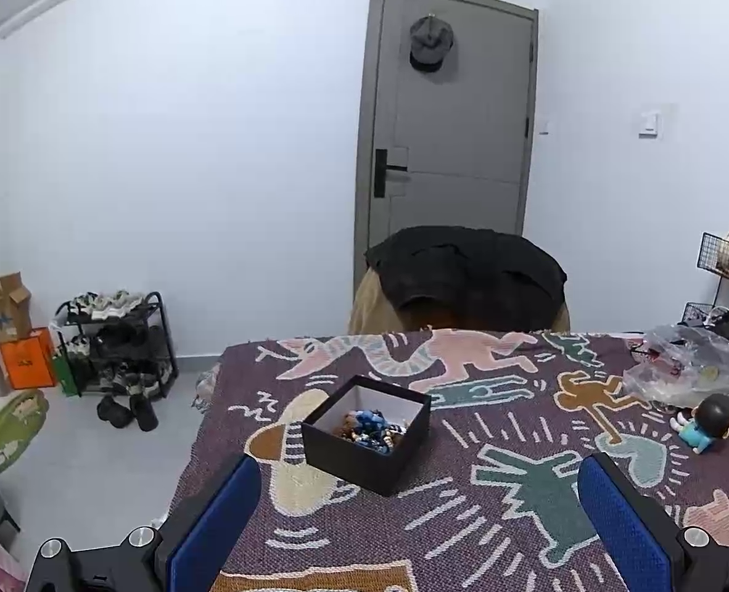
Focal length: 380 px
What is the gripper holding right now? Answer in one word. Nothing
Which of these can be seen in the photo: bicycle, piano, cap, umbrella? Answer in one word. Cap
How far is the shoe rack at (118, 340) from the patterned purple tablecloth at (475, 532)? 193.7 cm
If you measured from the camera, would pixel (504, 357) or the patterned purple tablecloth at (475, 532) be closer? The patterned purple tablecloth at (475, 532)
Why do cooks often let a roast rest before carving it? To keep the juices in
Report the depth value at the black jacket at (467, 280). 86.6 cm
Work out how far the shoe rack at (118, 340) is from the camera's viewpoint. 165.2 cm
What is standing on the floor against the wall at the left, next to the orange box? It is a black rack filled with shoes.
